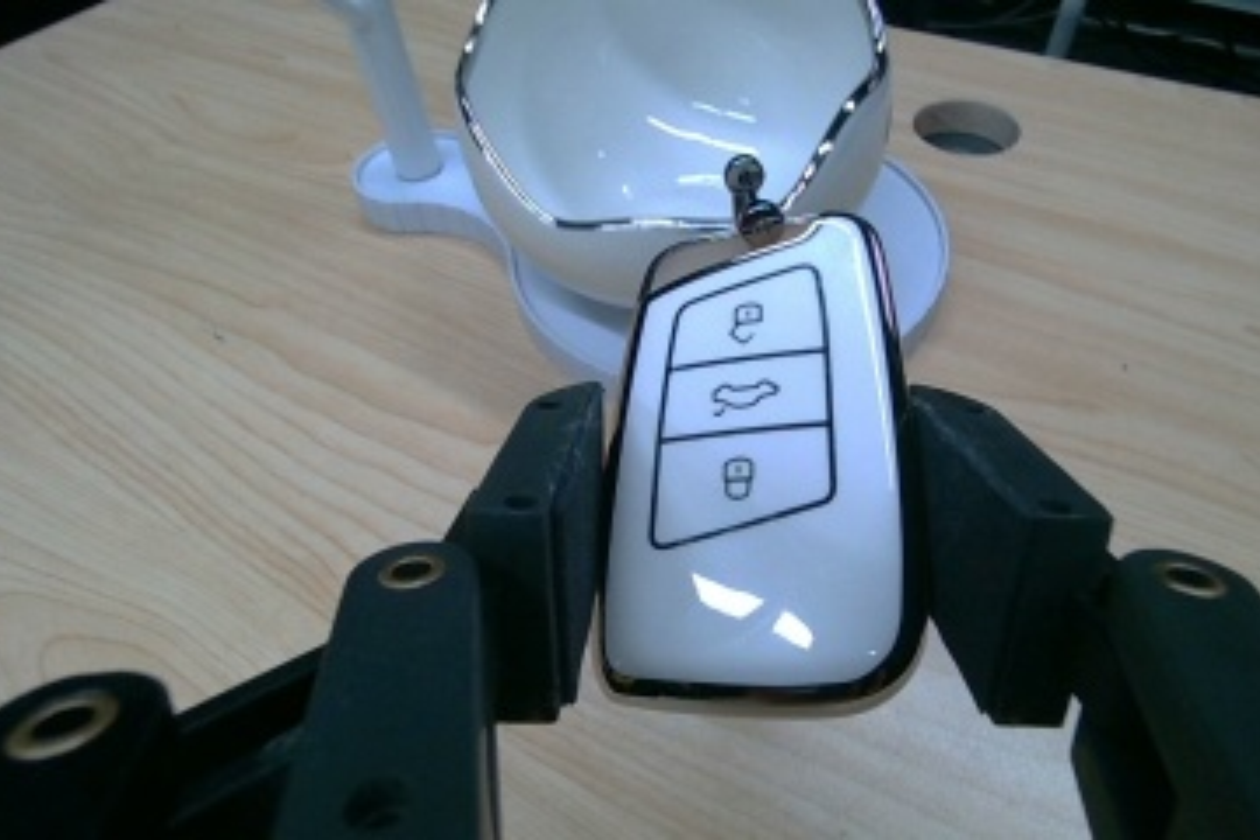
Give me the width of the white key fob located at <757, 607>, please. (in cm)

about 4 cm

